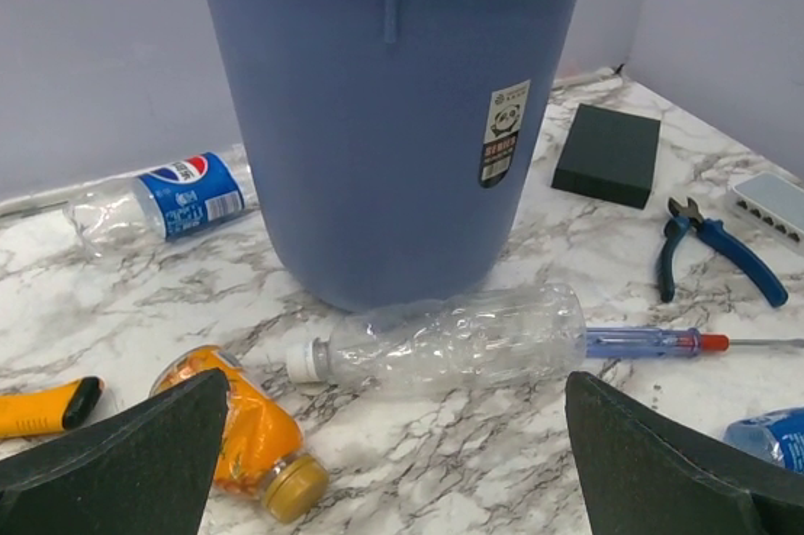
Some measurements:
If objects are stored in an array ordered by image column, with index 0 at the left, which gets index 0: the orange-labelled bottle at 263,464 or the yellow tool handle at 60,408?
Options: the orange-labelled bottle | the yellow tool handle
the yellow tool handle
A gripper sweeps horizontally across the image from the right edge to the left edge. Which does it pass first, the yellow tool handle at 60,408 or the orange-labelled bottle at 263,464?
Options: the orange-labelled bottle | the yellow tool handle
the orange-labelled bottle
